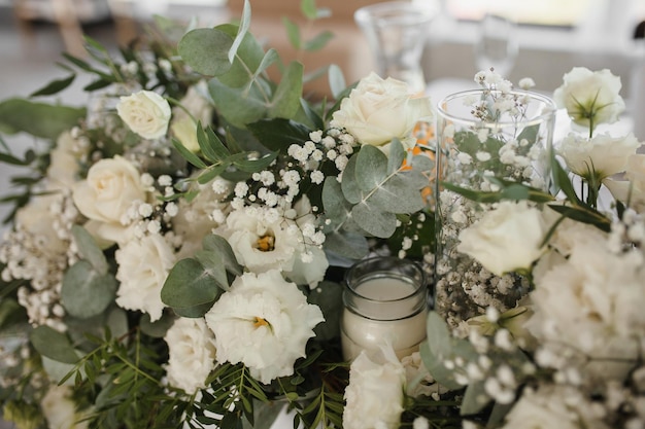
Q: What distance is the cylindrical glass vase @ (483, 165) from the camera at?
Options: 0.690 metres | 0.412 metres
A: 0.690 metres
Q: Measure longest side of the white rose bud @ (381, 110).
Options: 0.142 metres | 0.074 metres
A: 0.074 metres
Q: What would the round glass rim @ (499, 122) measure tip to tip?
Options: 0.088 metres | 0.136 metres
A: 0.088 metres
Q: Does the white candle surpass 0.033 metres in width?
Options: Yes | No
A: Yes
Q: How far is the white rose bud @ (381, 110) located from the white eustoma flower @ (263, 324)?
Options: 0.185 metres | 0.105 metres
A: 0.185 metres
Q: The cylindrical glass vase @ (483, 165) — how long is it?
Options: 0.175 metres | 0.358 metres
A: 0.175 metres
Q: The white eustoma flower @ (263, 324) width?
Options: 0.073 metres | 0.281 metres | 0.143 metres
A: 0.073 metres
